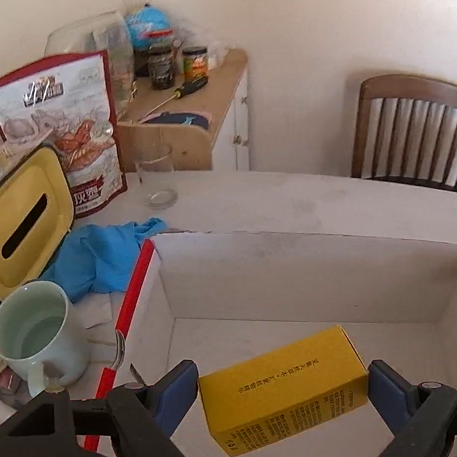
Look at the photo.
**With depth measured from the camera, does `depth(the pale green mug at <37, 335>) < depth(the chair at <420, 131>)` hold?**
yes

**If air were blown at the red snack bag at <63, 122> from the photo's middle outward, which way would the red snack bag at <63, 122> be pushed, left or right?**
left

